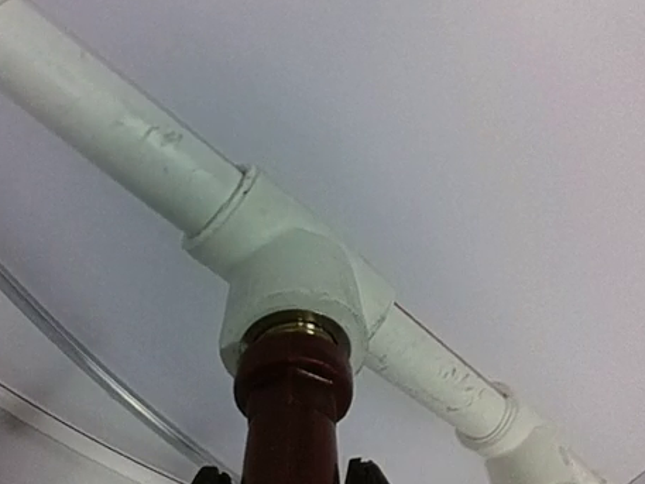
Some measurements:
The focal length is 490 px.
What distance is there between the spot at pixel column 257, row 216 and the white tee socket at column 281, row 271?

2.0 cm.

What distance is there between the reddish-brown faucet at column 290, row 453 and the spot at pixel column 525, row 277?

50.0 cm.

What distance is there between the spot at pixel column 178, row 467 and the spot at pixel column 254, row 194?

52.4 cm.

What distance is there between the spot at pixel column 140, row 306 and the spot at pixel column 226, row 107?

26.0 cm.

